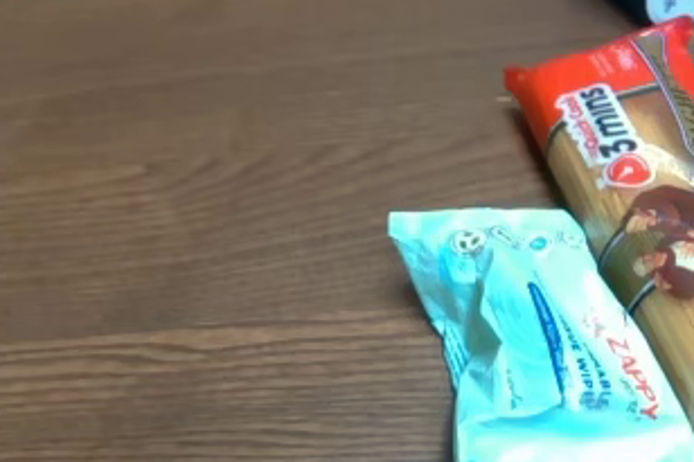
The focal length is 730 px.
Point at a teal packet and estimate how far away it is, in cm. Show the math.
Pixel: (573, 429)
Endpoints: (455, 390), (644, 337)
Size in pixels = sqrt((644 - 455)^2 + (390 - 337)^2) = 196 px
True size ≈ 6.8 cm
Depth = focal length * true size / size in pixels = 730 * 6.8 / 196 = 25.3 cm
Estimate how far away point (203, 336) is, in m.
0.30
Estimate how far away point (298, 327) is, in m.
0.30
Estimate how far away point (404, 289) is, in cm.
31.3
